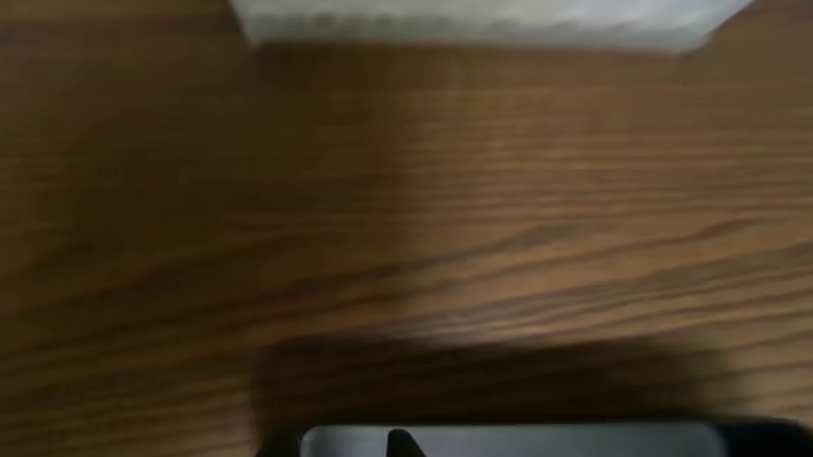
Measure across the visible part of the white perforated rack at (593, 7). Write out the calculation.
Actual span: about 19.0 cm
Edge pixels: (235, 9), (741, 9)
Span in pixels = 741 - 235 = 506 px
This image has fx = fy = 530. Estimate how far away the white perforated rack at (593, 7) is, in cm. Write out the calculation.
Distance from the camera = focal length * actual span / span in pixels = 530 * 19.0 / 506 = 19.9 cm
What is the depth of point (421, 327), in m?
0.212
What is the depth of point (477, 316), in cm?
21.2
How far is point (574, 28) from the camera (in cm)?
21.1
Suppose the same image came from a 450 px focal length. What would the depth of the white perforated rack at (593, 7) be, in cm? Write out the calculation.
Distance from the camera = focal length * actual span / span in pixels = 450 * 19.0 / 506 = 16.9 cm
